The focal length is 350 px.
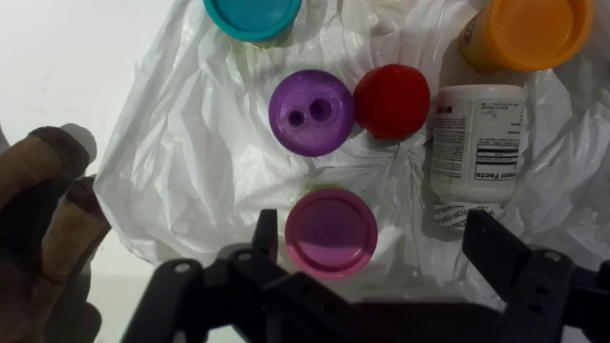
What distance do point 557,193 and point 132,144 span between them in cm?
24.8

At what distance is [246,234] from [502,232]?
0.152 m

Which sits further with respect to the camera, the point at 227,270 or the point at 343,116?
the point at 343,116

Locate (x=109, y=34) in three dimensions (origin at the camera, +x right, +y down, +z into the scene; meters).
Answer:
(-0.130, -0.092, 0.231)

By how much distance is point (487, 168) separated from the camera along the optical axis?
190 mm

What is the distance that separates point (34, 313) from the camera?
216 mm

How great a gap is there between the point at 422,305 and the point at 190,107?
163 millimetres

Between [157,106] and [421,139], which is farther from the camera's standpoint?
[421,139]

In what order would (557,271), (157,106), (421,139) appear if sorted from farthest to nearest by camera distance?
1. (421,139)
2. (157,106)
3. (557,271)

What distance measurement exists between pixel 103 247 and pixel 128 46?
14.3 centimetres

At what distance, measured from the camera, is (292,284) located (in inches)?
3.67

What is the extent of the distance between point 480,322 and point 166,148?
178 millimetres

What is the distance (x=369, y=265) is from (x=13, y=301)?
21.8 cm

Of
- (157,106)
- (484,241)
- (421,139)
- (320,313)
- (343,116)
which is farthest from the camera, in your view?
(421,139)

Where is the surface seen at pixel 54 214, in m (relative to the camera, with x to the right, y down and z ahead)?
(-0.165, 0.027, 0.228)

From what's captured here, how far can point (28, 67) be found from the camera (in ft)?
0.773

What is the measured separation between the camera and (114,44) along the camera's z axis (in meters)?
0.232

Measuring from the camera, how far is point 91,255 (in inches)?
9.97

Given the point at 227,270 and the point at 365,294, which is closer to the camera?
the point at 227,270

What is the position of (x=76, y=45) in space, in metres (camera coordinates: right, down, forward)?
(-0.154, -0.085, 0.233)

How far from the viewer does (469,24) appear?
213mm

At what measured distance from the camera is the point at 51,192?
0.754ft

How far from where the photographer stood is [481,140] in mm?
189
